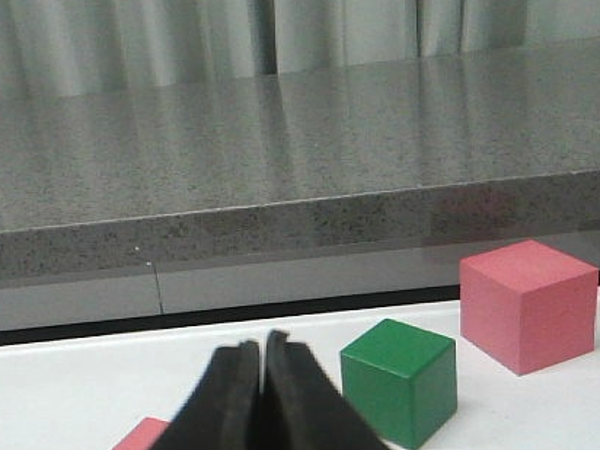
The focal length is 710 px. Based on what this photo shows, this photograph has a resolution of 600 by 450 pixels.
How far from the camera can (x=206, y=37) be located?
1167mm

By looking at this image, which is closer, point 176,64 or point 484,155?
point 484,155

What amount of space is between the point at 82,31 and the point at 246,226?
0.73 metres

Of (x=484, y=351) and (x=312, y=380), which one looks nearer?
(x=312, y=380)

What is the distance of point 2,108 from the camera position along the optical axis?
110.0cm

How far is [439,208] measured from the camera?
53.6 centimetres

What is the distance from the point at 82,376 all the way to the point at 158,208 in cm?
13.6

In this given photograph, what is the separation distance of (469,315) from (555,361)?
6.1 cm

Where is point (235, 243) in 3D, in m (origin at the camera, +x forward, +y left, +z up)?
(0.541, 0.049, -0.014)

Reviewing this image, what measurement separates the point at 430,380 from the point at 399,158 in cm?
24.9

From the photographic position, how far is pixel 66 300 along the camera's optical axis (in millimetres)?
562

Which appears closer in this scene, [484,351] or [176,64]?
[484,351]

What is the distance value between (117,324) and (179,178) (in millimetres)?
136

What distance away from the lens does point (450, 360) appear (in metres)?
0.42

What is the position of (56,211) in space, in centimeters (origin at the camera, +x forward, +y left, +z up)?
(56.3, 19.5, 1.1)

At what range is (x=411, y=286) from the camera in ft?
1.86

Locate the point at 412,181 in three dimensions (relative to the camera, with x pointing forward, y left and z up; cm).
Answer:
(54.5, -8.5, 3.3)

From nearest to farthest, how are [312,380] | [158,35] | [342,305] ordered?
[312,380] → [342,305] → [158,35]

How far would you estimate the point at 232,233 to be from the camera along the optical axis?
53.8 centimetres

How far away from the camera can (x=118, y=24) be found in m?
1.15

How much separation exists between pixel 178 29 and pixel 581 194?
779 mm

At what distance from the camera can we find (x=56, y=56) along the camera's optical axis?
44.44 inches

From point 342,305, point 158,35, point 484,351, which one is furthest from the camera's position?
point 158,35
